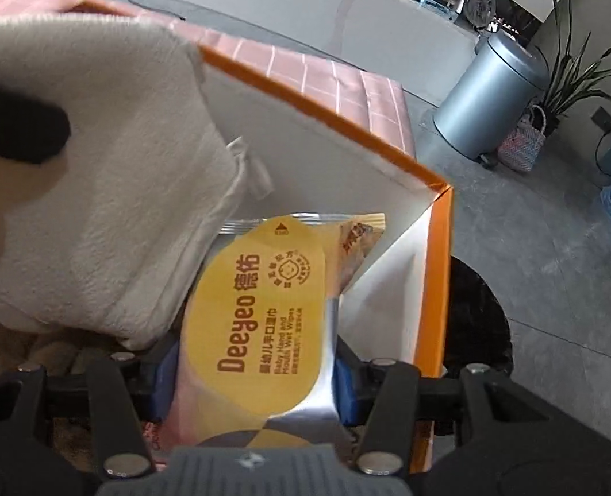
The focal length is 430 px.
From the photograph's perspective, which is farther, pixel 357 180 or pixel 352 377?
pixel 357 180

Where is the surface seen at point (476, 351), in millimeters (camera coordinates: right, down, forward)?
(273, 162, 634)

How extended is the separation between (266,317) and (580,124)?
2150mm

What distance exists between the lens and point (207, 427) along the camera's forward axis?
10.6 cm

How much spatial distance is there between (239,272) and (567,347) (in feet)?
4.22

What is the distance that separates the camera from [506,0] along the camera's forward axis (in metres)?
1.33

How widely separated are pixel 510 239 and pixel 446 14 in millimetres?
786

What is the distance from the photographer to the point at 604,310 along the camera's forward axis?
1.29 meters

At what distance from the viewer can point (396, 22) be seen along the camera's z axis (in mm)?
1259

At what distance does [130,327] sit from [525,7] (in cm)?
179.7

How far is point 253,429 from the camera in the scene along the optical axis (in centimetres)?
10.4

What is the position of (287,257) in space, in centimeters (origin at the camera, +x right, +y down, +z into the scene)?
(-0.6, 0.3, 13.0)

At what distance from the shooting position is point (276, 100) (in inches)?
7.73

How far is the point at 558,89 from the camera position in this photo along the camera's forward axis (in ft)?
4.67

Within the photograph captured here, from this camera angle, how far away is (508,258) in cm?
117.8

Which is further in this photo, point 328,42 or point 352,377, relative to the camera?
point 328,42

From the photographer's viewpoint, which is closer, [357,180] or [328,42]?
[357,180]

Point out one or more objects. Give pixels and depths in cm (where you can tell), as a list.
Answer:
- wet wipes pack [256,317]: 12.1 cm
- grey pedal bin [488,99]: 121.9 cm
- towel [100,174]
